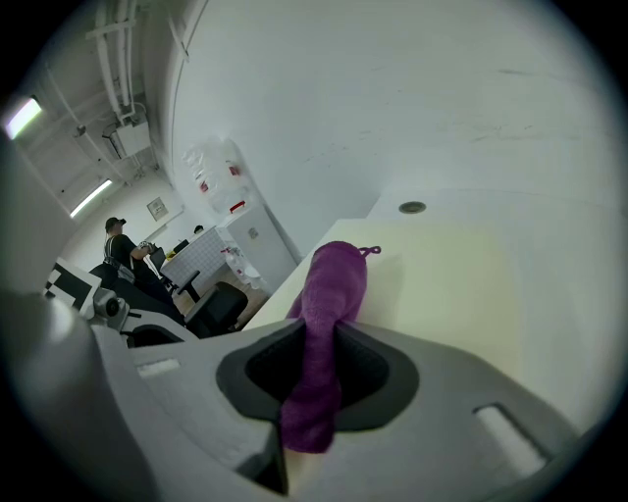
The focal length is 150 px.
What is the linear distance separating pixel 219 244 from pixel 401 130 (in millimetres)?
2587

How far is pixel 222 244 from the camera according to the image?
7.187ft

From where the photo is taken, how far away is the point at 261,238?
948 millimetres

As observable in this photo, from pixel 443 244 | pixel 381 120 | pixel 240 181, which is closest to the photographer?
pixel 443 244

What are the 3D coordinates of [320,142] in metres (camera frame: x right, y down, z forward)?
(0.017, -0.385, 0.474)

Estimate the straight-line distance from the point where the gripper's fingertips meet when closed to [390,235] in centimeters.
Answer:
15.7

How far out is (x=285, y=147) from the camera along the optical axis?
1.869ft

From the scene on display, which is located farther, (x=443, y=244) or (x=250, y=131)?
(x=250, y=131)

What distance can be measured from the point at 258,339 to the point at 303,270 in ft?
0.45

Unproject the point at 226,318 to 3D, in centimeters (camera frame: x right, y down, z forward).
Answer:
(-52.5, 41.3, 74.5)

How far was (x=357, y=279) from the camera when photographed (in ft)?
0.37

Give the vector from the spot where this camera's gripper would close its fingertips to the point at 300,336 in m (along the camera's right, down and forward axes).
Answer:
(-0.003, 0.006, -0.017)

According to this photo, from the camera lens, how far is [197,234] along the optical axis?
218.1 cm

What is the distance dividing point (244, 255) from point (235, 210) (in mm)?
293

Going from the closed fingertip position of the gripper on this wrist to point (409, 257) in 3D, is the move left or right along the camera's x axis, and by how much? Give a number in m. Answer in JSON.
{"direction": "right", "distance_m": 0.114}

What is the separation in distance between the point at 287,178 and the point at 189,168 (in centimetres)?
63.4

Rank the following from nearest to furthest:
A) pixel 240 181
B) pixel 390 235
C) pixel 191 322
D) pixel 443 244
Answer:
pixel 443 244 → pixel 390 235 → pixel 191 322 → pixel 240 181

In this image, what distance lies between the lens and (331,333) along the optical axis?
0.304 feet

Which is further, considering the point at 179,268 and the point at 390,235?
the point at 179,268

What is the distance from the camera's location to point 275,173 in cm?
70.3

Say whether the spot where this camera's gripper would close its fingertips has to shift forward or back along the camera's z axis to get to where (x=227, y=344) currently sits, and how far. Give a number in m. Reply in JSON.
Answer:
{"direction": "back", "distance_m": 0.048}

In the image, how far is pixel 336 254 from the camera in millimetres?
119

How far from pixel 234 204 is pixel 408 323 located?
3.318 feet

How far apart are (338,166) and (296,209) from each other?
35.5cm

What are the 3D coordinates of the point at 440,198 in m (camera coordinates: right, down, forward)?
(0.330, -0.131, 0.314)

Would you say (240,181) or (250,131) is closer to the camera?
(250,131)

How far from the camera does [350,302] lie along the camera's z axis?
0.11m
